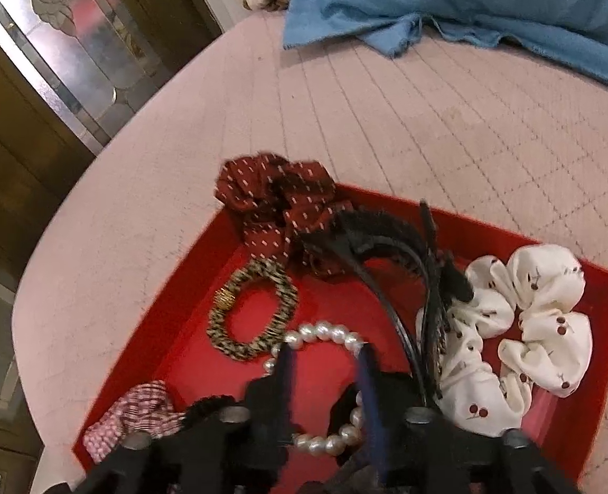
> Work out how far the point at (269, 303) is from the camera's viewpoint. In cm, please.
about 19.1 cm
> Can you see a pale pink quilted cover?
yep
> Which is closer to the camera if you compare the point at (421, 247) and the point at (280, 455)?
the point at (280, 455)
